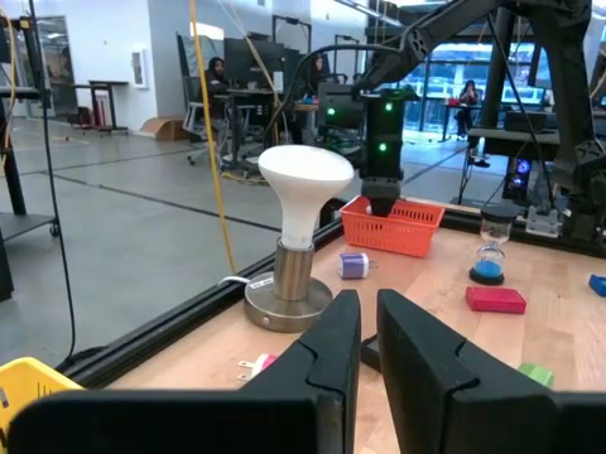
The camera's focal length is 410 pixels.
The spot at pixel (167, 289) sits 208.5cm from the camera.
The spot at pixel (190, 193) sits 376.6cm from the camera.
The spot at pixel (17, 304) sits 199.6cm from the camera.
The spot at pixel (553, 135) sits 97.3cm from the camera.
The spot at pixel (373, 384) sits 35.1cm from the camera.
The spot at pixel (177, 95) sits 590.3cm from the camera.
